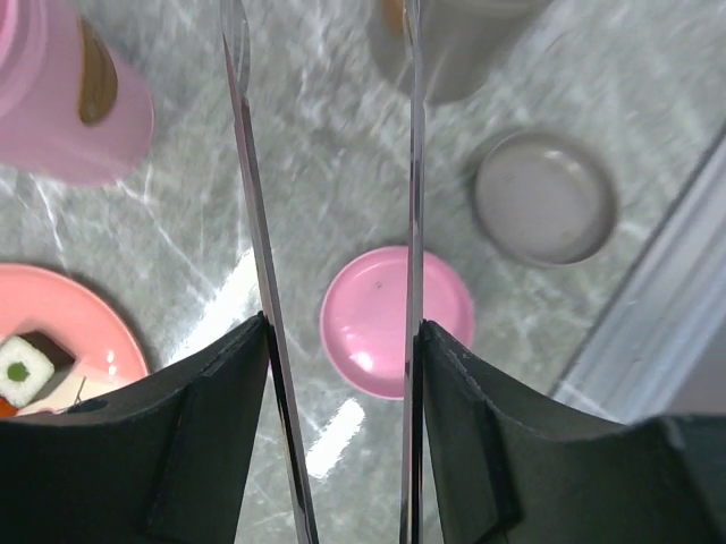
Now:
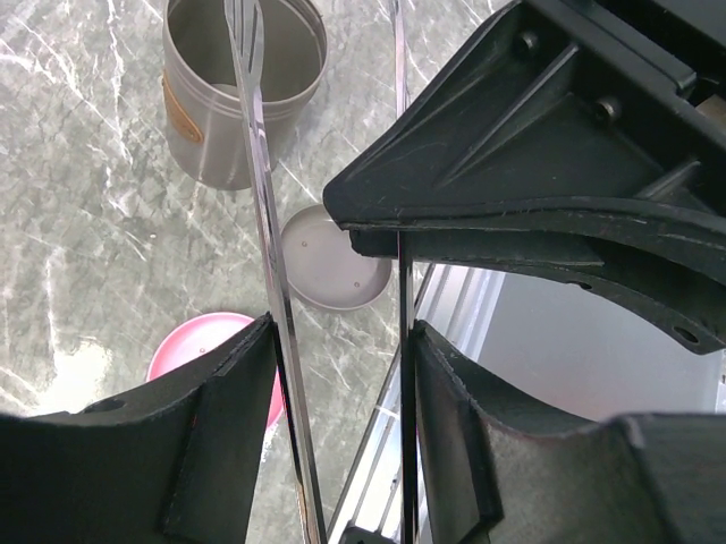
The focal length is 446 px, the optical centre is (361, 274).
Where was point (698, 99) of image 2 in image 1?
moved
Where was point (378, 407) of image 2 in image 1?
[560, 382]
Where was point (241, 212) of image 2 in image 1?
[439, 132]
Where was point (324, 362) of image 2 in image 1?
[507, 319]
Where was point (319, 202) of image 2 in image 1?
[532, 128]
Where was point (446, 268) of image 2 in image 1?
[684, 229]
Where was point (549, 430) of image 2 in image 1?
on the gripper
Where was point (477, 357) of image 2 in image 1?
[701, 348]
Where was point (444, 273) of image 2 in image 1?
[679, 236]
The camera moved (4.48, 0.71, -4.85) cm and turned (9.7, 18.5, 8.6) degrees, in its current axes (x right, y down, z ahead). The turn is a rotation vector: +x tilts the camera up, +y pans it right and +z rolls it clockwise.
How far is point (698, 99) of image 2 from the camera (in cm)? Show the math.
In image 1: it moved, so can't triangulate
Depth ~ 10.4 cm
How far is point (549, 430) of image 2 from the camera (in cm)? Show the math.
In image 1: it moves with the camera, so can't triangulate
Depth ~ 6.4 cm
